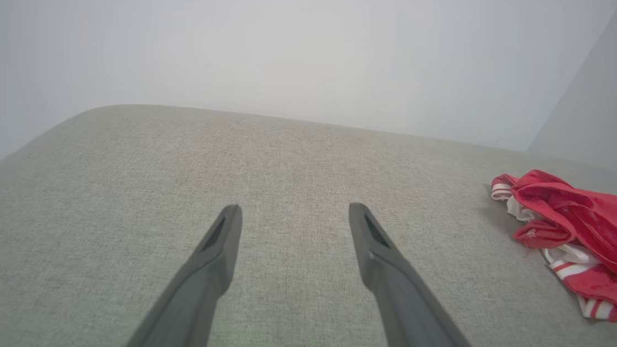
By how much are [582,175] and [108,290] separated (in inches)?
25.32

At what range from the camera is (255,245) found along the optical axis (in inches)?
8.84

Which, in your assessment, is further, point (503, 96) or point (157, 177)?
point (503, 96)

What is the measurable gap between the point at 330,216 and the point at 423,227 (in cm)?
9.0

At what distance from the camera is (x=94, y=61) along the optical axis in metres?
0.56

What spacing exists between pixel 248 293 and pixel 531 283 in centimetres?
23.9

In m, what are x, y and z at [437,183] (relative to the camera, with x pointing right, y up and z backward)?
(0.155, -0.012, -0.332)

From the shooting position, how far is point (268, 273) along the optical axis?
20.6 cm

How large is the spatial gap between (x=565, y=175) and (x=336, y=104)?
0.43m

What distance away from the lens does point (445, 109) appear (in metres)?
0.67

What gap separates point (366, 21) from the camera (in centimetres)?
54.4

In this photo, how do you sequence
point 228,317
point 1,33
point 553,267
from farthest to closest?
point 1,33 > point 553,267 > point 228,317

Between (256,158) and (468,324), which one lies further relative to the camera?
(256,158)

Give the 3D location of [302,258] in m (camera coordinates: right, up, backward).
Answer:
(-0.005, -0.069, -0.220)

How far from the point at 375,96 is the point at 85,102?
68.7cm

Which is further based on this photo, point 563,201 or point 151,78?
point 151,78

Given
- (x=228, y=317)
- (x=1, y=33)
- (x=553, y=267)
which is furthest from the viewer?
(x=1, y=33)

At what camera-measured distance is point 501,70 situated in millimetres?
616

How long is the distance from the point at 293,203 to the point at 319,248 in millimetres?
57

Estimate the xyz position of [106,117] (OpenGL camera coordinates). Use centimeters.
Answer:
(-30.8, 8.6, -39.7)

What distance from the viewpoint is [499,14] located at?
0.55 meters

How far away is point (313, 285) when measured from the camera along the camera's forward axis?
0.20 metres

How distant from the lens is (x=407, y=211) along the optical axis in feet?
0.92
